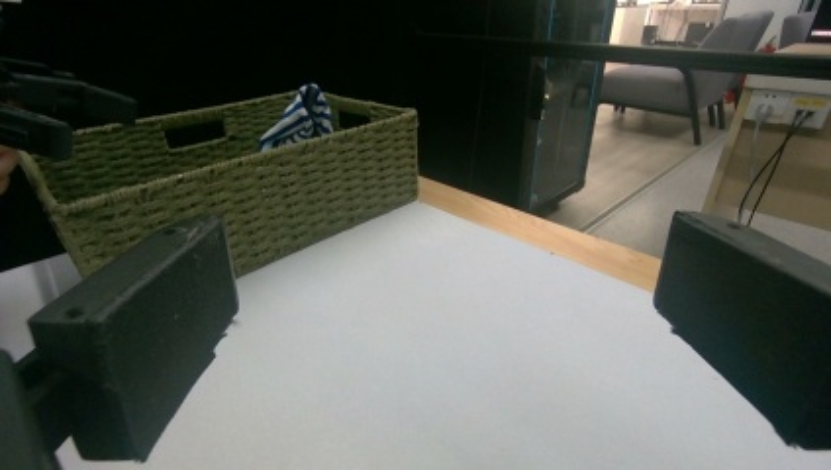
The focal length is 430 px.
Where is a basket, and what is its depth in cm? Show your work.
Position in the image: (296, 187)
Endpoints: (51, 221), (416, 156)
Size in the image = √((416 − 51)² + (221 − 156)²) = 371 px
Physical size ≈ 36.6 cm
Distance from the camera = focal length × physical size ÷ size in the image = 430 × 36.6 ÷ 371 = 42.4 cm
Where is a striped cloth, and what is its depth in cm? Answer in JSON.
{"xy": [298, 116], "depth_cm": 54.4}
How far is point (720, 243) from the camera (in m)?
0.08
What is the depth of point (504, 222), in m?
0.57
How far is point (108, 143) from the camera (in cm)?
52.4
